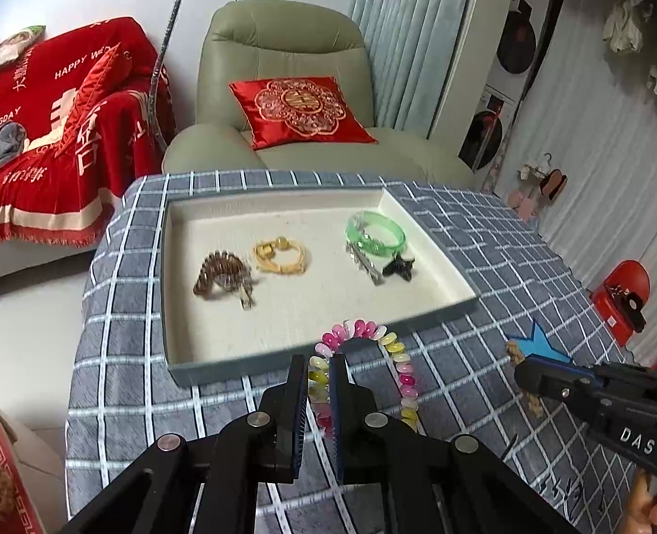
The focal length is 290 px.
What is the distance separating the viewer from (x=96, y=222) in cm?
62.0

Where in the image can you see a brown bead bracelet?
[221,275]

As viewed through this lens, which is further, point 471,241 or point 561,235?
point 561,235

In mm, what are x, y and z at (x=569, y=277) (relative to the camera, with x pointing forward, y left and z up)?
(427, -474, -10)

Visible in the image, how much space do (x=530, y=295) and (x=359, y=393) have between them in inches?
15.07

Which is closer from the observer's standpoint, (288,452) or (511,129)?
(288,452)

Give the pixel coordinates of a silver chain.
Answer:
(363, 260)

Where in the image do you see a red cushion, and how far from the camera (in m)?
[302, 109], 0.836 m

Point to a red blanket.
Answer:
(44, 127)

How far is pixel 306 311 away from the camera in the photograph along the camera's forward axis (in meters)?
0.25

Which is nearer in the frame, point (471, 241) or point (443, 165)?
point (471, 241)

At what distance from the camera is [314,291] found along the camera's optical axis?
267mm

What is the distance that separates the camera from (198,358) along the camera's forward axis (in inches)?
7.67

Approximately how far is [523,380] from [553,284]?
373mm

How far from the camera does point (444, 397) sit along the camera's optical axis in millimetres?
214

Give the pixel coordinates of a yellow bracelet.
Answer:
(279, 255)

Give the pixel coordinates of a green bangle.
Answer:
[377,234]

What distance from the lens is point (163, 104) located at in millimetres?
968

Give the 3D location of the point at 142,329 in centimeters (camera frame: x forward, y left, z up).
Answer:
(20.4, 15.5, -5.0)

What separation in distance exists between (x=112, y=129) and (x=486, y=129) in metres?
1.81

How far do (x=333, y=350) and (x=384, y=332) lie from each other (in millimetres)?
27

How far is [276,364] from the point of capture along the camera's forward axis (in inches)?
7.73

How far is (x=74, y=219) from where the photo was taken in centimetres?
58.5
